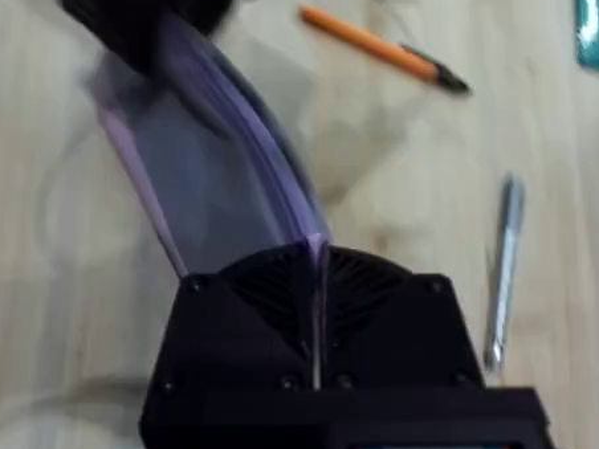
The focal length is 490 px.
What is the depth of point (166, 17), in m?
0.237
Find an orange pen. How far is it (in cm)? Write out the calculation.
Pixel: (404, 57)
Edges: (300, 7), (469, 89)
Span in the image = √((469 − 300)² + (89 − 7)²) = 188 px
True span ≈ 14.8 cm
Distance from the camera = focal length × true span ÷ span in the image = 490 × 14.8 ÷ 188 = 38.6 cm
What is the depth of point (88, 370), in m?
0.284
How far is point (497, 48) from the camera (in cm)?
41.1
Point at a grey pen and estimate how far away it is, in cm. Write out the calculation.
Pixel: (513, 188)
Edges: (493, 371), (516, 178)
Span in the image = √((516 − 493)² + (371 − 178)²) = 194 px
True span ≈ 14.6 cm
Distance from the camera = focal length × true span ÷ span in the image = 490 × 14.6 ÷ 194 = 36.9 cm
